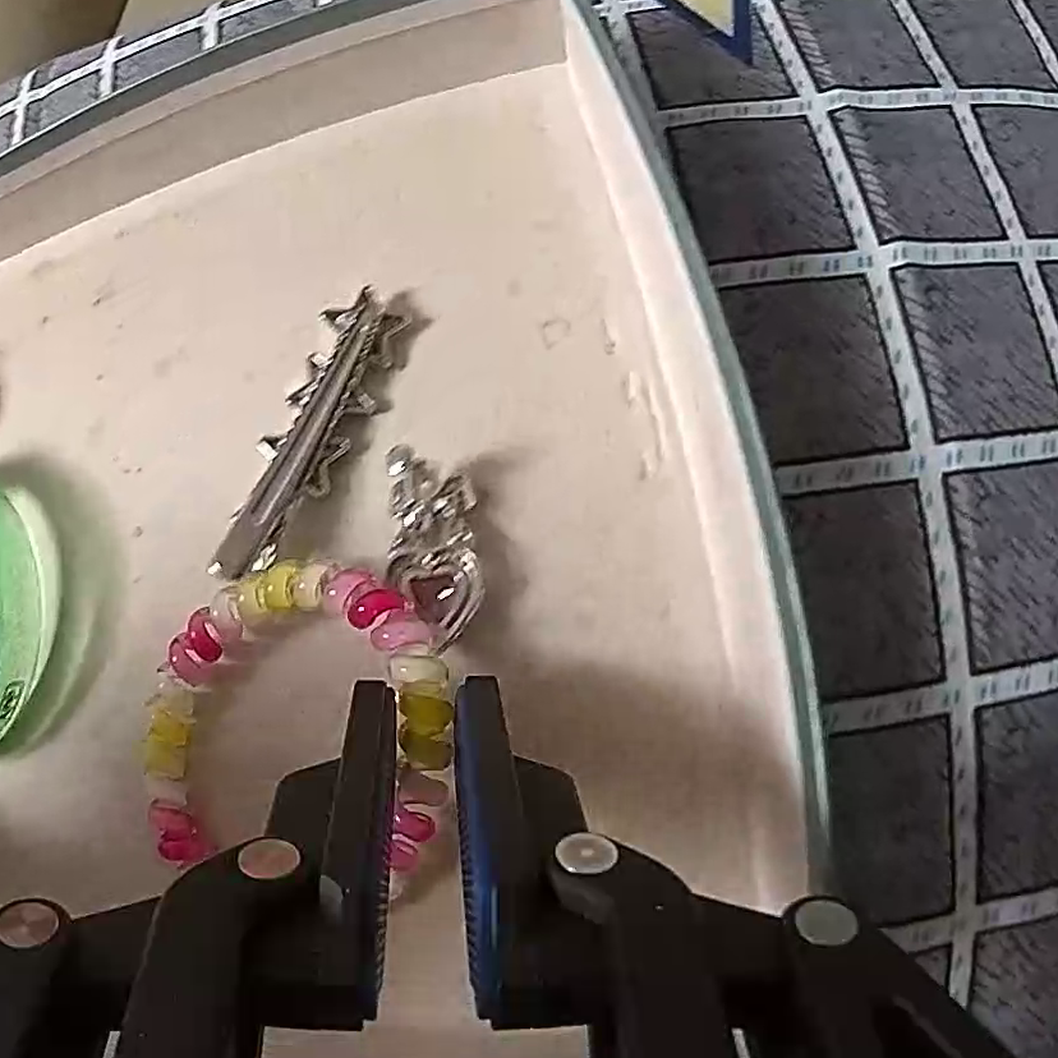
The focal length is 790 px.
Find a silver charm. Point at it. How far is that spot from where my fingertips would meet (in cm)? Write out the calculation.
Where the fingertips would meet: pixel (423, 725), depth ≈ 12.9 cm
Silver charm: pixel (435, 566), depth ≈ 13.9 cm
Ahead = object depth − fingertip depth = 13.9 − 12.9 = 1.0 cm
Right of the fingertips ≈ 0.2 cm
Down from the fingertips ≈ -2.6 cm
Distance = √(ahead² + right² + down²) = √(1.0² + 0.2² + (-2.6)²) = 2.8 cm
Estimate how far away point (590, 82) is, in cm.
14.5
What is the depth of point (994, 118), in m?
0.130
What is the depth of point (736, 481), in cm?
11.0
